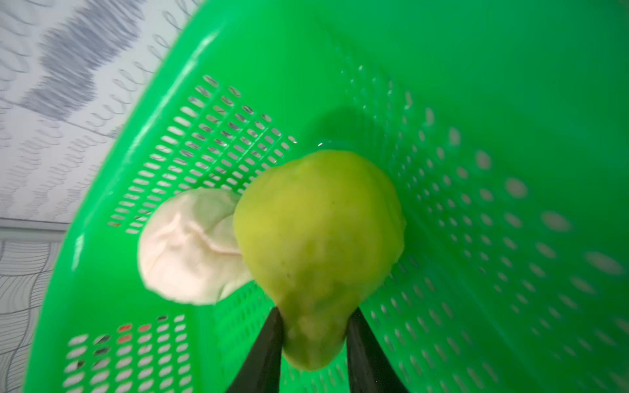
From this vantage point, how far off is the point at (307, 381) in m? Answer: 0.133 m
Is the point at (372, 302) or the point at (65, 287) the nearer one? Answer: The point at (372, 302)
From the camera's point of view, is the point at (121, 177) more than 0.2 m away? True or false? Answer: False
